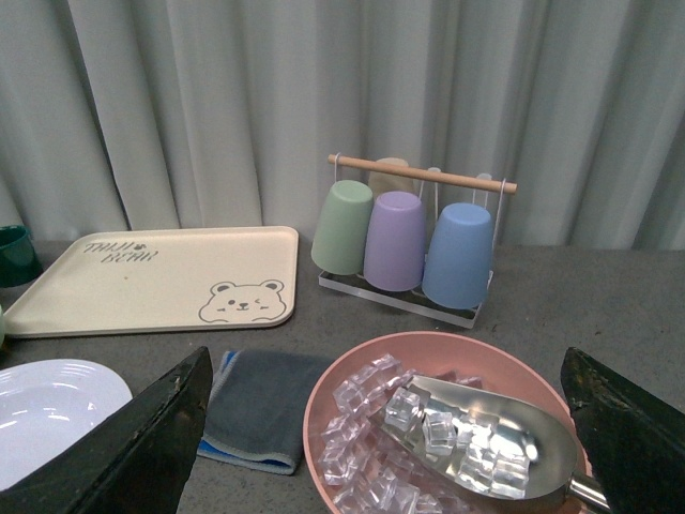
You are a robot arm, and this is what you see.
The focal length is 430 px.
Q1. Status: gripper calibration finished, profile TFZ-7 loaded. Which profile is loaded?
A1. TFZ-7

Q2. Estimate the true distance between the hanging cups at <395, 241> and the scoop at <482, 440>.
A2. 24.7 centimetres

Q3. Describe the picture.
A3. A robot gripper's view of a dark grey tabletop with a bowl of clear cubes and a metal scoop, a folded cloth, a plate, a tray and a rack of cups in front of a grey curtain.

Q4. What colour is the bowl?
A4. The bowl is pink.

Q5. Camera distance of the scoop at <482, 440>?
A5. 31.0 centimetres

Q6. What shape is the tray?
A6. Rectangular with rounded corners

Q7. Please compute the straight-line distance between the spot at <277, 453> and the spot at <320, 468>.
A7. 8.0 centimetres

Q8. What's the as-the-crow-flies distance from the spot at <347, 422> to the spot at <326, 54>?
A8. 48.4 centimetres

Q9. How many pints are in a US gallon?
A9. There are 8 US pints in a US gallon.

